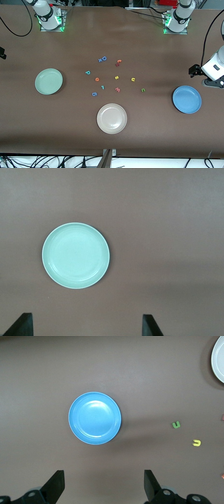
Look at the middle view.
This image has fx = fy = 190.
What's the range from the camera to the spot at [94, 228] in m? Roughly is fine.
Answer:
0.53
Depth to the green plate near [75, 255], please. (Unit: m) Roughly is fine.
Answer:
0.56
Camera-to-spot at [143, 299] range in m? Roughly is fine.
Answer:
0.60
